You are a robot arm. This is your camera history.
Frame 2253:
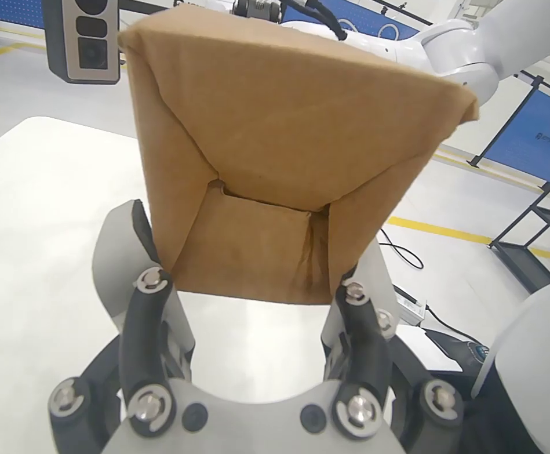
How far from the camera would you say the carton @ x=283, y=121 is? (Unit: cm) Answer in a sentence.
Looking through the camera, the carton @ x=283, y=121 is about 7.2 cm away.
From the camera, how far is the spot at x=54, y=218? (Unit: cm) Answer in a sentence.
The distance from the camera to the spot at x=54, y=218 is 33.6 cm.
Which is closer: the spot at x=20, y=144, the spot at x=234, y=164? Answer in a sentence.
Looking at the spot at x=20, y=144 and the spot at x=234, y=164, the camera sits closer to the spot at x=234, y=164.
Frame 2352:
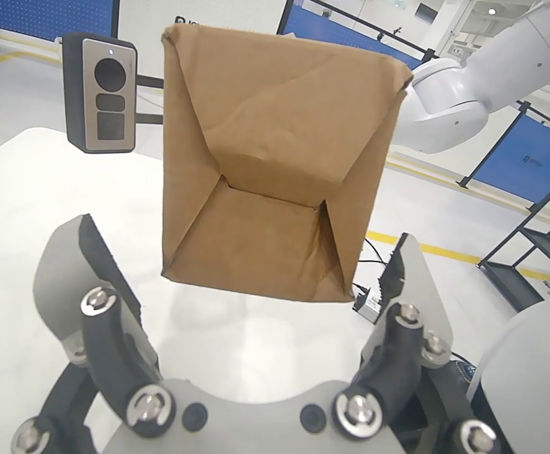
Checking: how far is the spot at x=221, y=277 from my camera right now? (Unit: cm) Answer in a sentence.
From the viewpoint of this photo, the spot at x=221, y=277 is 10.8 cm away.
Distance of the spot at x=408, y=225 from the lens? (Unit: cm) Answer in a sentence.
The distance between the lens and the spot at x=408, y=225 is 225.5 cm.
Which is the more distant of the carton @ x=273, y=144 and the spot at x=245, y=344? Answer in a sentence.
Of the pair the carton @ x=273, y=144 and the spot at x=245, y=344, the one farther out is the spot at x=245, y=344.
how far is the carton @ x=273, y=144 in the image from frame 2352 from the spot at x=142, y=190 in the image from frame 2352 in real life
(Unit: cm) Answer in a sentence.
The vector from the spot at x=142, y=190 in the image from frame 2352 to the carton @ x=273, y=144 in the image from frame 2352 has a length of 45.1 cm.
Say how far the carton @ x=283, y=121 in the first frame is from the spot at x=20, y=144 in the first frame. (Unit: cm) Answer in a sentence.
Between the carton @ x=283, y=121 in the first frame and the spot at x=20, y=144 in the first frame, the distance is 54.4 cm.
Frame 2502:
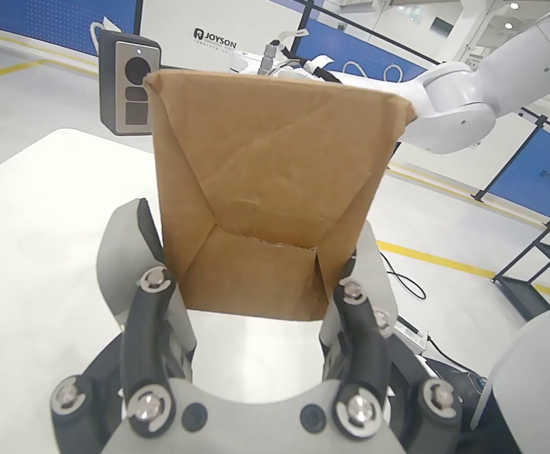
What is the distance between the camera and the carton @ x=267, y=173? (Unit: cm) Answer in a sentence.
The depth of the carton @ x=267, y=173 is 8.5 cm.
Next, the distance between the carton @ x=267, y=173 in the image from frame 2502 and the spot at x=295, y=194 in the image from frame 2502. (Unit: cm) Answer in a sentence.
The 3D distance between the carton @ x=267, y=173 in the image from frame 2502 and the spot at x=295, y=194 in the image from frame 2502 comes to 1.1 cm.
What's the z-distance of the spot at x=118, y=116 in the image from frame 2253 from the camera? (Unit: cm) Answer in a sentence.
The camera depth at the spot at x=118, y=116 in the image from frame 2253 is 179.5 cm.
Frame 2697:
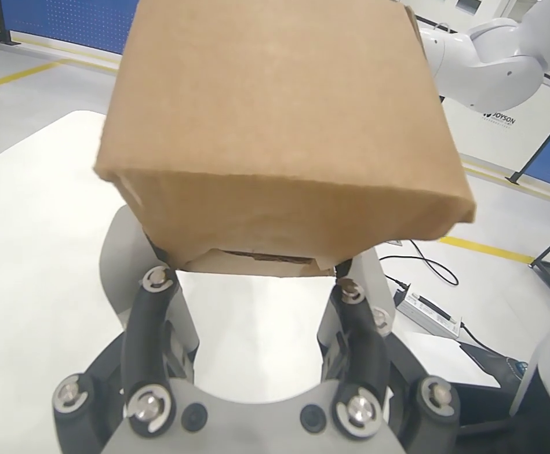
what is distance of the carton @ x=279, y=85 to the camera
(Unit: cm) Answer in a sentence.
The distance from the camera to the carton @ x=279, y=85 comes out to 6.1 cm.
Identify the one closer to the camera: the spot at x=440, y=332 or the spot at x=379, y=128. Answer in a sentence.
Between the spot at x=440, y=332 and the spot at x=379, y=128, the lens is nearest to the spot at x=379, y=128.
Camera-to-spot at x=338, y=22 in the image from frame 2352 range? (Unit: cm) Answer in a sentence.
From where the picture was taken, the spot at x=338, y=22 in the image from frame 2352 is about 277.6 cm away.
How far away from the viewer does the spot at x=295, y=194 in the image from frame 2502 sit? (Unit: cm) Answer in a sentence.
The spot at x=295, y=194 in the image from frame 2502 is at a depth of 8.9 cm.
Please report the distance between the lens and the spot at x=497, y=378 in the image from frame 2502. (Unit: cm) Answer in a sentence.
Looking through the camera, the spot at x=497, y=378 in the image from frame 2502 is about 41.2 cm away.
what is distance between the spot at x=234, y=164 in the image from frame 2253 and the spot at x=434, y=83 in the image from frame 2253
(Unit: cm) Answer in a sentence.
The real-world distance between the spot at x=234, y=164 in the image from frame 2253 and the spot at x=434, y=83 in the image from frame 2253 is approximately 5.5 cm.
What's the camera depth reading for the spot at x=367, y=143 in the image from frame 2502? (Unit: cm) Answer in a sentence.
From the lens, the spot at x=367, y=143 in the image from frame 2502 is about 8.2 cm away.
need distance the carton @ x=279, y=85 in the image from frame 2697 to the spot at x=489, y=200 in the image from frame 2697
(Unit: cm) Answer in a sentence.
A string stretched from the carton @ x=279, y=85 in the image from frame 2697 to the spot at x=489, y=200 in the image from frame 2697 would measure 327.9 cm.
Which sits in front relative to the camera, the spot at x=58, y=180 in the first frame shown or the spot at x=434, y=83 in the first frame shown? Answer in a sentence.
The nearer to the camera, of the spot at x=58, y=180 in the first frame shown and the spot at x=434, y=83 in the first frame shown, is the spot at x=434, y=83 in the first frame shown.
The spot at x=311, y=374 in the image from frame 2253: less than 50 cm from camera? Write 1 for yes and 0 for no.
1
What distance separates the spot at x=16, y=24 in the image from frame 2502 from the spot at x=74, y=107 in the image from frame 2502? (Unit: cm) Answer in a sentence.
The real-world distance between the spot at x=16, y=24 in the image from frame 2502 and the spot at x=74, y=107 in the image from frame 2502 is approximately 148.2 cm.
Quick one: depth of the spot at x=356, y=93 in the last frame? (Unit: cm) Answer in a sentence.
The spot at x=356, y=93 in the last frame lies at roughly 6.4 cm from the camera.
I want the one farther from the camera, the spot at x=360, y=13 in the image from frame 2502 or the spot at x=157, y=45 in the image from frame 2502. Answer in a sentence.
Of the pair the spot at x=360, y=13 in the image from frame 2502 and the spot at x=157, y=45 in the image from frame 2502, the one farther out is the spot at x=360, y=13 in the image from frame 2502.
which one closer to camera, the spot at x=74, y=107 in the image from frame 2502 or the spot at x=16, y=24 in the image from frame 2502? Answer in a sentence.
In the comparison between the spot at x=74, y=107 in the image from frame 2502 and the spot at x=16, y=24 in the image from frame 2502, the closer to the camera is the spot at x=74, y=107 in the image from frame 2502.
